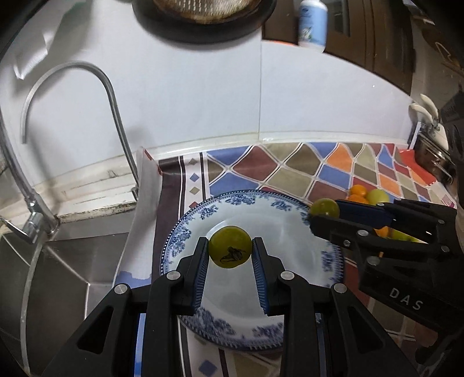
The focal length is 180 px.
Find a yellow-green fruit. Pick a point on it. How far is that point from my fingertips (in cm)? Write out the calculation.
Where the fingertips would meet: pixel (229, 243), depth ~ 13.1 cm
Yellow-green fruit: pixel (229, 246), depth ~ 11.0 cm
Ahead = object depth - fingertip depth = 11.0 - 13.1 = -2.1 cm
Right of the fingertips ~ 0.0 cm
Down from the fingertips ~ -0.4 cm
Straight-line distance = sqrt(ahead**2 + right**2 + down**2) = sqrt((-2.1)**2 + 0.0**2 + (-0.4)**2) = 2.1 cm
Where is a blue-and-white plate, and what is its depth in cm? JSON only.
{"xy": [231, 318], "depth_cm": 14.4}
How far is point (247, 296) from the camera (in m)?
0.164
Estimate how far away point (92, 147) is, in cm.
26.4
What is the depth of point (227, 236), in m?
0.111
